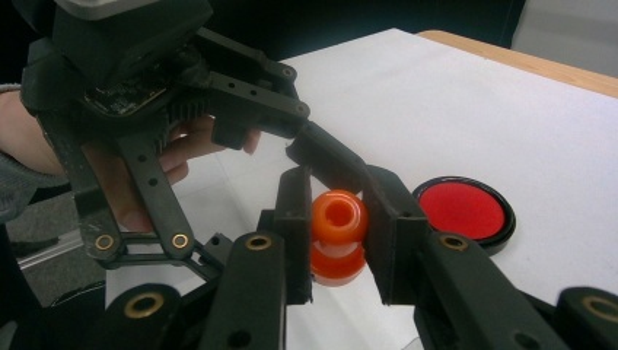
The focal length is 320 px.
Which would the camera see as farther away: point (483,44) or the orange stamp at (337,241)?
point (483,44)

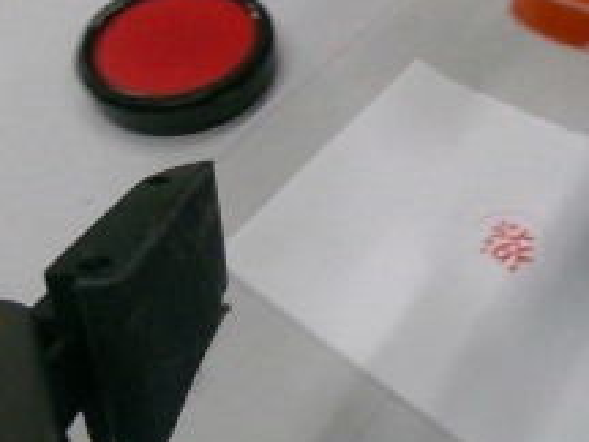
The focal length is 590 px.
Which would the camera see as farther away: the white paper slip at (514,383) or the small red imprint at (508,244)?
the small red imprint

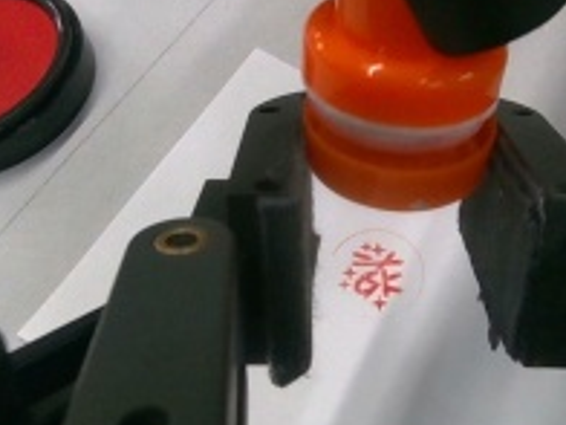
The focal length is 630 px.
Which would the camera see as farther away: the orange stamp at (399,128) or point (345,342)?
point (345,342)

